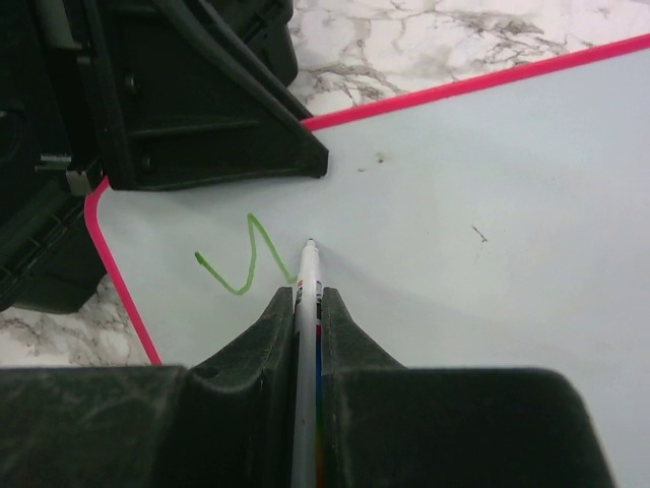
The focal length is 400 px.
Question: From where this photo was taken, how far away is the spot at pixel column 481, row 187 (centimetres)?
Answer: around 18.0 cm

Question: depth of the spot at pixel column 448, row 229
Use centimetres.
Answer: around 18.7 cm

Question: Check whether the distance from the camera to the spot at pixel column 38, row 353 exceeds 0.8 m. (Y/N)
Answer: N

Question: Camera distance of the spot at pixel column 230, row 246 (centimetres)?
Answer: around 19.2 cm

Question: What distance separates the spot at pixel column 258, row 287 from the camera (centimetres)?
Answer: around 19.9 cm

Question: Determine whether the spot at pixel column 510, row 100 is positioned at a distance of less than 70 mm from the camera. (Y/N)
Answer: N

